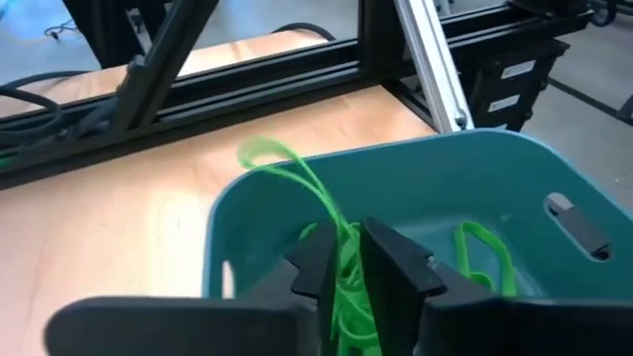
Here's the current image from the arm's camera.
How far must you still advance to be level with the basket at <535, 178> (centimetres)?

5.2

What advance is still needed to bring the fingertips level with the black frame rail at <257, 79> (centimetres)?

21.6

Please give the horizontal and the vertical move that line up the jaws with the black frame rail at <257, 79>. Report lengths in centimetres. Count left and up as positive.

[6.8, 4.3]

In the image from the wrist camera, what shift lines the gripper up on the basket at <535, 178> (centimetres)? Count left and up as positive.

[-9.6, 0.3]

